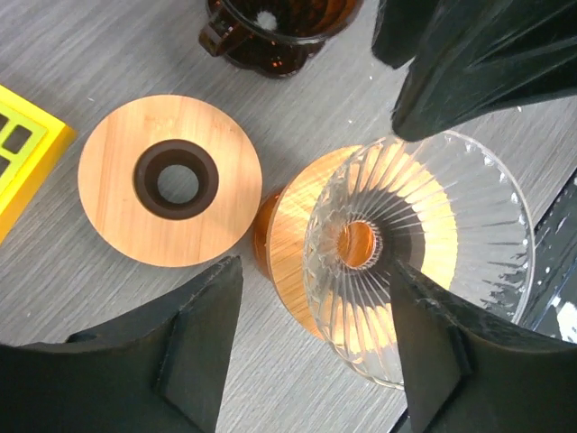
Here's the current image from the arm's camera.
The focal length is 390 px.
direct distance the surface at (119, 85)–the surface at (43, 153) (centimeters): 7.5
the surface at (121, 398) distance to camera (centimeters): 6.3
distance from camera to the surface at (346, 403) (centimeters): 33.6
the surface at (227, 393) depth (from camera) (centimeters): 31.4
foreground pick, the surface at (396, 124) vs the surface at (119, 85): surface at (396, 124)
